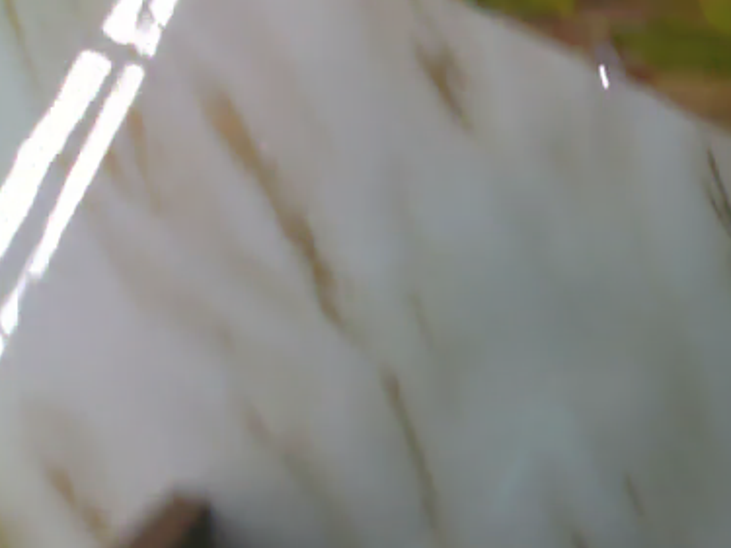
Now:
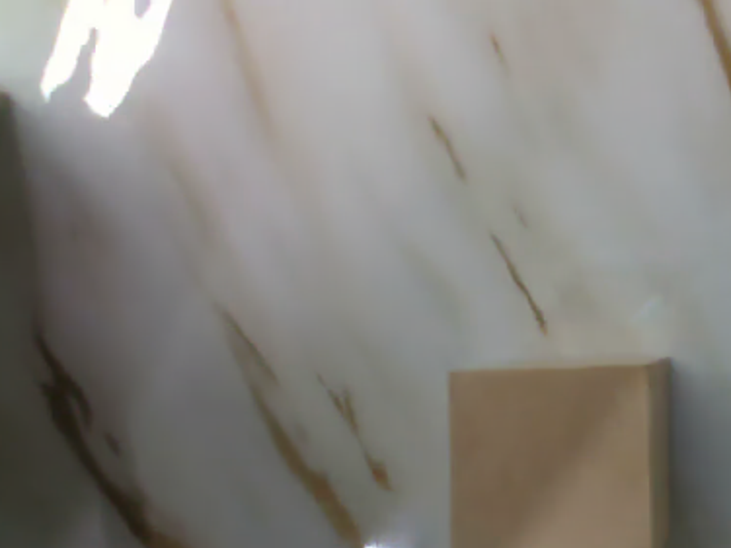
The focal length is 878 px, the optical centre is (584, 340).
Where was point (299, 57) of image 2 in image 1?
[471, 491]
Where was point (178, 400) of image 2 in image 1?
out of view
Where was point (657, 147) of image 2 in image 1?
out of view
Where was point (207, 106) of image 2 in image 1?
[389, 524]
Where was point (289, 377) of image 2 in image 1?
out of view
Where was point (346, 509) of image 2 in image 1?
out of view
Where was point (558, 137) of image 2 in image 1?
out of view
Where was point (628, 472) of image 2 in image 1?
out of view
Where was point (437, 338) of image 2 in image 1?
out of view
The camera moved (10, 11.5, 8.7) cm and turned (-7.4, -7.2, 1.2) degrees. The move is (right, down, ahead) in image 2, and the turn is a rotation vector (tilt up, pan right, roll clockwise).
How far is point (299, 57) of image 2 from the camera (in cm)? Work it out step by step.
Same point in image 1: (471, 491)
Lens distortion: small
With the camera's turn undone = (471, 491) rotated by (7.4, 7.2, -1.2) degrees = (585, 376)
Disparity in y = 376 − 57 = 319 px
Pixels from centre = 376 − 340 = 36 px
Depth = (focal length × move down − pixels from centre × move ahead) ÷ disparity = (878 × 11.5 − 36 × 8.7) ÷ 319 = (10097 − 313.2) ÷ 319 = 9783.8 ÷ 319 = 30.7 cm
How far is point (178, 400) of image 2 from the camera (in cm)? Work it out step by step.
Same point in image 1: out of view, so can't triangulate
Estimated depth ≈ 33.4 cm
